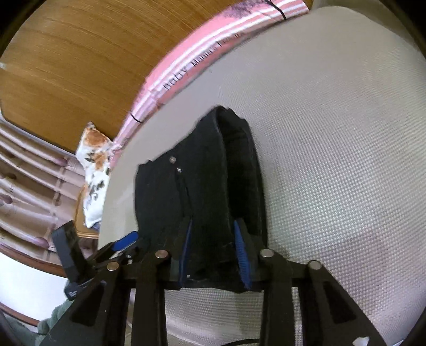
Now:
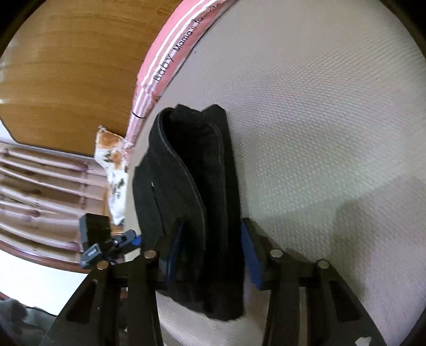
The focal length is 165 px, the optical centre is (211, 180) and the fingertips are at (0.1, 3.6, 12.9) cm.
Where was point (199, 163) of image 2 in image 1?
[231, 163]
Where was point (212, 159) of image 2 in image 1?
[245, 160]
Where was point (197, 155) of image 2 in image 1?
[229, 155]
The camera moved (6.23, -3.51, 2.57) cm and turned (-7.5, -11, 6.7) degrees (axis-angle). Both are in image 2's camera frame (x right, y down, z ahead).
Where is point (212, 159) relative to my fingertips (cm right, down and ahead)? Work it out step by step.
Same point in image 1: (245, 160)
Lens distortion: small
Corrected for the turn = (245, 160) rotated by (7.5, 11, -6.7) degrees = (277, 129)
Parallax in x = 277 - 212 = 65 px
Pixels from centre = 277 - 211 = 66 px
Depth = (focal length · move right - pixels from centre · move ahead) / parallax = (165 · 6.23 - 66 · 2.57) / 65 = (1027.95 - 169.62) / 65 = 858.33 / 65 = 13.2 cm
Right of the camera = (x - centre x) · depth / focal length = (212 - 211) · 13.2 / 165 = 0.1 cm
Down from the camera = (y - centre y) · depth / focal length = (159 - 180) · 13.2 / 165 = -1.7 cm
Offset = (right, down, depth) - fingertips = (0.1, -1.7, 13.2) - (0.1, 3.6, 12.9) = (0.0, -5.3, 0.3) cm
Between the fingers? no
